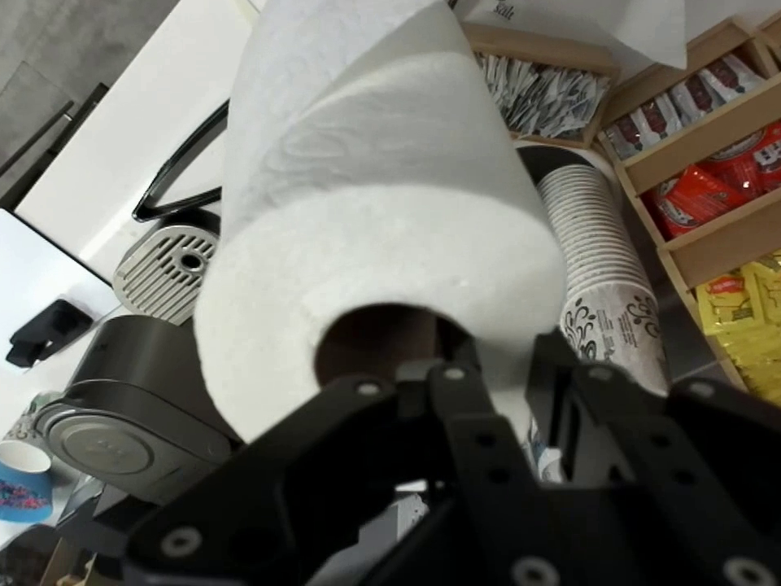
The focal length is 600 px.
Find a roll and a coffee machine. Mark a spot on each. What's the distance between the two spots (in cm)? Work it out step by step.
Roll: at (378, 236), depth ≈ 13.7 cm
Coffee machine: at (126, 424), depth ≈ 54.2 cm
Difference across the image ≈ 26.6 cm
Depth difference = 54.2 - 13.7 = 40.5 cm
Straight-line distance = √(difference across the image² + depth difference²) = √(26.6² + 40.5²) = 48.5 cm
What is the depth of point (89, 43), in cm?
146.6
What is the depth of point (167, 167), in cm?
73.9
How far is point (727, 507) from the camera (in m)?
0.08
